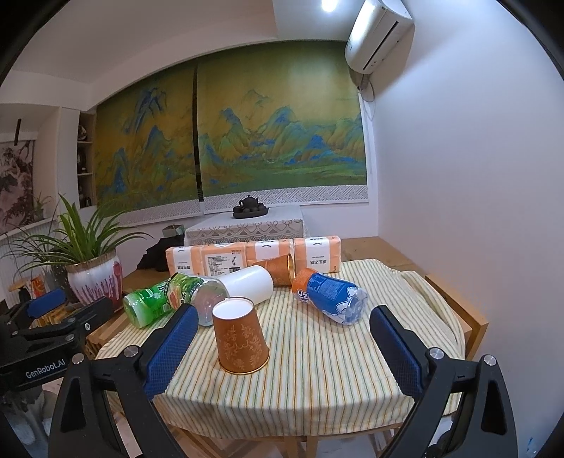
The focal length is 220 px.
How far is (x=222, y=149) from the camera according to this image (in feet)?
5.69

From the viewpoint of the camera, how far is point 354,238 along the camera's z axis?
6.160ft

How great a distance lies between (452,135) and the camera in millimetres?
689

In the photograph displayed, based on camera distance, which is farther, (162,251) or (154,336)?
(162,251)

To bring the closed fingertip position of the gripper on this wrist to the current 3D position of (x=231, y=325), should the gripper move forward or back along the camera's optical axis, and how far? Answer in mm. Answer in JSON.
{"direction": "forward", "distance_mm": 101}

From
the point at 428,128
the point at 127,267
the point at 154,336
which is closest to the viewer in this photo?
the point at 154,336

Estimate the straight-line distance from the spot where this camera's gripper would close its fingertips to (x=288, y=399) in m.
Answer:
0.16

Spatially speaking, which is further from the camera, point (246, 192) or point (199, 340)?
point (246, 192)

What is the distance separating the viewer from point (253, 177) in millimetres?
1805

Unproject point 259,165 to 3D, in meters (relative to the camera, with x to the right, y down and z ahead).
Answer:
(-0.200, -0.671, 1.773)

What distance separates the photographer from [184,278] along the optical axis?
0.35 meters

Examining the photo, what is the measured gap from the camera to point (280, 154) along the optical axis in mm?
1741

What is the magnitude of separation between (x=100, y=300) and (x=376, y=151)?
2.00 m

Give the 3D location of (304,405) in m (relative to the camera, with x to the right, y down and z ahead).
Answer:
(0.023, 0.177, 0.190)

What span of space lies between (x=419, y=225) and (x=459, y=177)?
0.48m

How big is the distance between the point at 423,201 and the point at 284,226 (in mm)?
841

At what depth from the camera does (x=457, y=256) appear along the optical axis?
0.80 meters

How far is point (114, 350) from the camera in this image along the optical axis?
0.25 m

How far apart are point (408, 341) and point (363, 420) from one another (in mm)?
217

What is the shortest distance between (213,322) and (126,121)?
2553 mm

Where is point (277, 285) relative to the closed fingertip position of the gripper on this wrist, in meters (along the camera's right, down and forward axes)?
(-0.014, 0.053, 0.338)

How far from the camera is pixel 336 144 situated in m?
1.69

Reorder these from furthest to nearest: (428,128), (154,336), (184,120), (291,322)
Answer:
(184,120) > (428,128) > (291,322) > (154,336)

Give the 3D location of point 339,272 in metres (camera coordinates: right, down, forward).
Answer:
(0.140, 0.072, 0.528)

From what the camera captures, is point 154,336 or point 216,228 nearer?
point 154,336

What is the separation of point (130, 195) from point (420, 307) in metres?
2.48

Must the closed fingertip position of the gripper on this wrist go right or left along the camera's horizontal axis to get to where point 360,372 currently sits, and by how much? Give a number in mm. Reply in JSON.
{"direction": "right", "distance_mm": 95}
